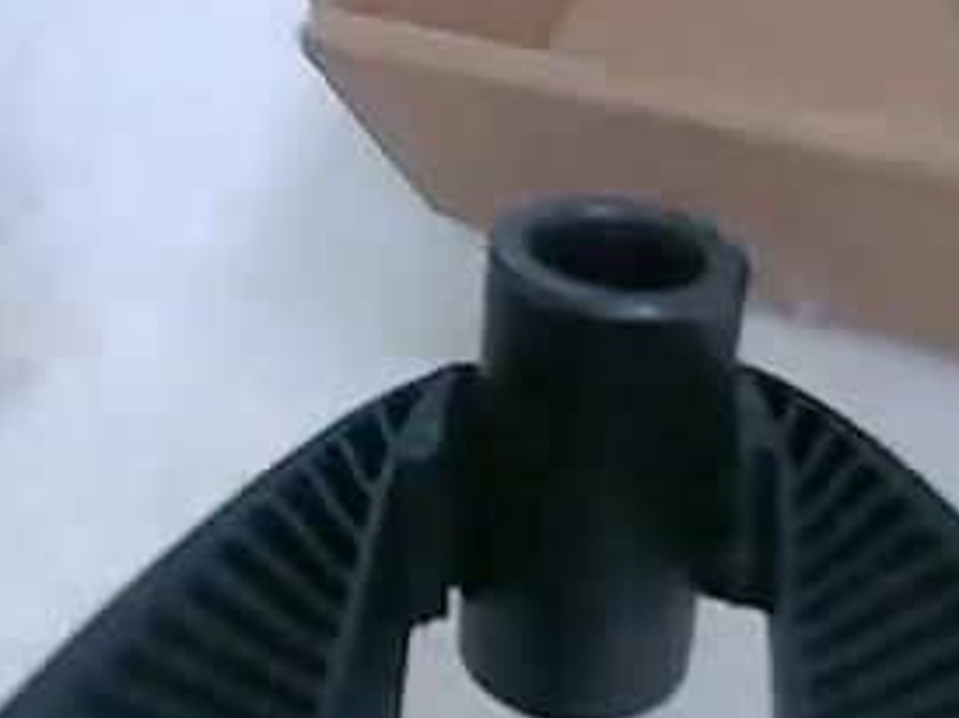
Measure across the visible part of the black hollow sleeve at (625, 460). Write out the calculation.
Actual span ~ 1.9 cm
Opposite edges: (488, 460), (740, 460)
Span in the image = 740 - 488 = 252 px
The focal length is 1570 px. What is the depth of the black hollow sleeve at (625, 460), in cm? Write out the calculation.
Depth = focal length * actual span / span in the image = 1570 * 1.9 / 252 = 11.8 cm
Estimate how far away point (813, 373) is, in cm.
18.9
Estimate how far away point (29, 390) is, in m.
0.225
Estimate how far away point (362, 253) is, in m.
0.223
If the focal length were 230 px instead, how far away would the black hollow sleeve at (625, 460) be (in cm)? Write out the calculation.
Depth = focal length * actual span / span in the image = 230 * 1.9 / 252 = 1.7 cm
